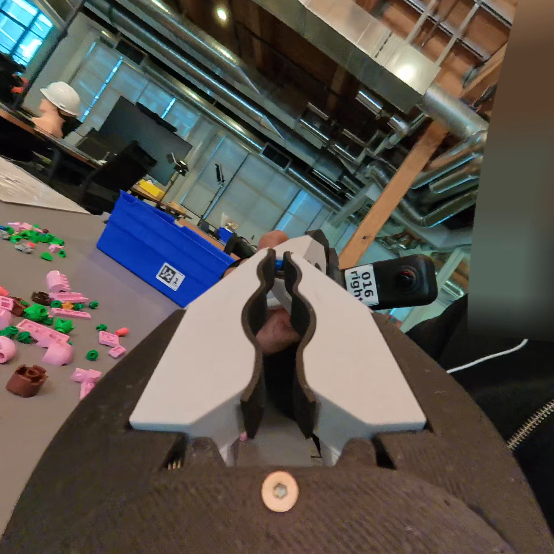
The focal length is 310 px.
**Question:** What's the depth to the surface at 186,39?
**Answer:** 4552 millimeters

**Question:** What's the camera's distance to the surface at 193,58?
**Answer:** 5120 millimeters

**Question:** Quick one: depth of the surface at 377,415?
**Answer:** 64 millimeters

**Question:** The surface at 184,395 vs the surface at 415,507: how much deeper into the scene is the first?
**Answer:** 23 millimeters

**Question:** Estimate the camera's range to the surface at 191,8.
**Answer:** 4350 millimeters

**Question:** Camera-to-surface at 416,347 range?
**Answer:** 82 millimeters

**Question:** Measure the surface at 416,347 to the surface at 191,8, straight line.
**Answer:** 5768 millimeters

